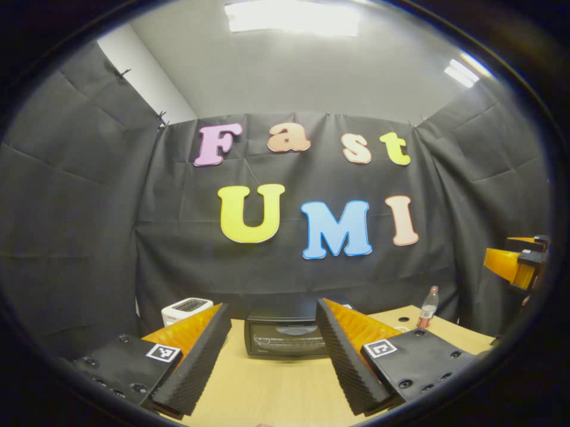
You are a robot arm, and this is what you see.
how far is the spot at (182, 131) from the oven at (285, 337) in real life 148.6 cm
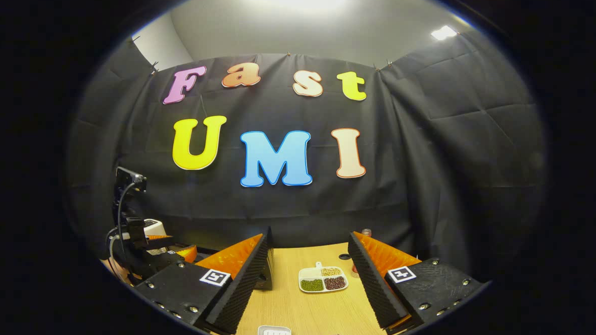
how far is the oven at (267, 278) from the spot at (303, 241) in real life 36.4 cm
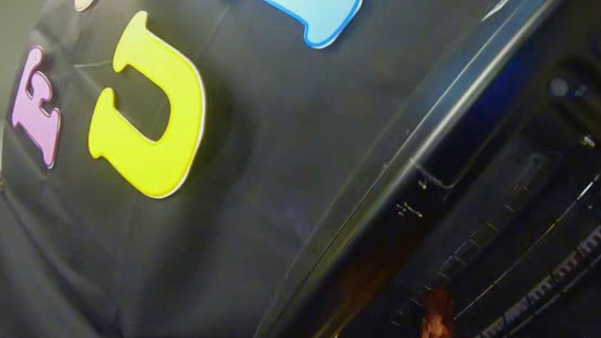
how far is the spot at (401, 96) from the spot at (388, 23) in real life 10.8 cm
